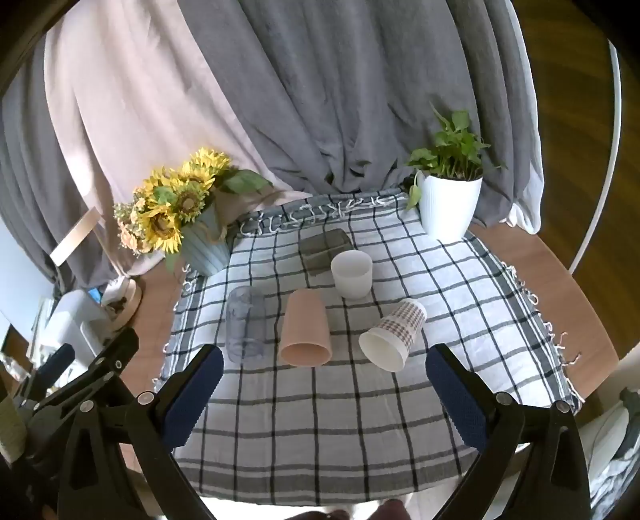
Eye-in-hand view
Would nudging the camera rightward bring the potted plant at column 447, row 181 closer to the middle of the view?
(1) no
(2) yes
2
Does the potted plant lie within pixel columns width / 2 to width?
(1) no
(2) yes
2
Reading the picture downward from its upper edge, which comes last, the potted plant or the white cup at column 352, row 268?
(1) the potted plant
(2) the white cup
2
